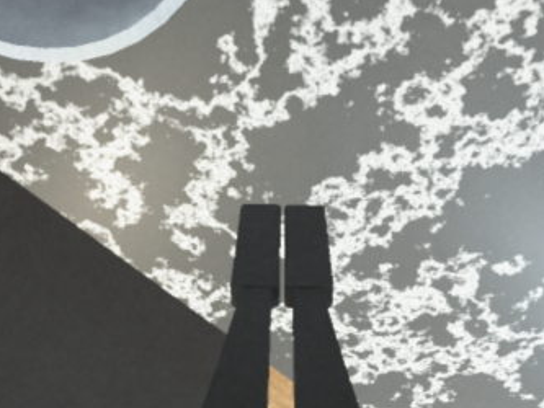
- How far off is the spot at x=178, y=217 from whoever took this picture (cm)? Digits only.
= 26.3
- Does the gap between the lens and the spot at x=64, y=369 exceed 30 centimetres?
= Yes
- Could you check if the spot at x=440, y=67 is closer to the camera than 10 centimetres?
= No
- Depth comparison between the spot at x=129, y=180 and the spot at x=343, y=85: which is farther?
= spot at x=129, y=180
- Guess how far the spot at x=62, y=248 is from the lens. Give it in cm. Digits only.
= 66.9
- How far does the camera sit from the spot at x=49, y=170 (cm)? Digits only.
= 24.7
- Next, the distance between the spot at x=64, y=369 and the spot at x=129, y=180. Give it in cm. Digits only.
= 42.9
